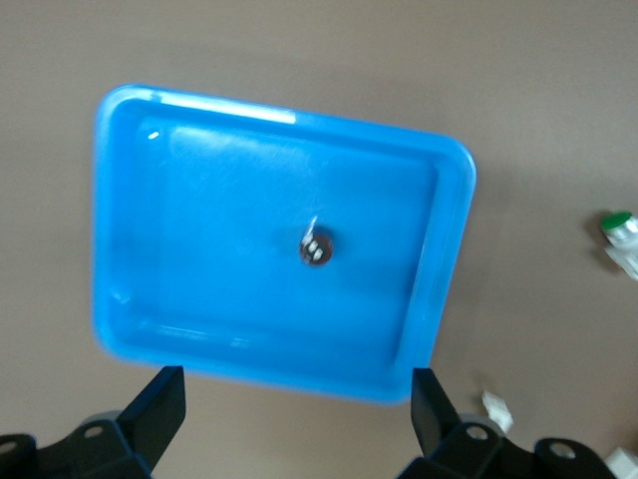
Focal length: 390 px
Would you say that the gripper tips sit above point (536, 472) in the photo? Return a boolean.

True.

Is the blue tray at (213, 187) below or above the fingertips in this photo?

In the photo, the blue tray at (213, 187) is above the fingertips.

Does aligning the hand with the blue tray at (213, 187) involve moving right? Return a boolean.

false

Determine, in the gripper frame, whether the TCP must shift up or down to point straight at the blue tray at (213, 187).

The gripper should go up.

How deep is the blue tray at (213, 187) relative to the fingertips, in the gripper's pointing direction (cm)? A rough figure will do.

Looks like 21 centimetres.

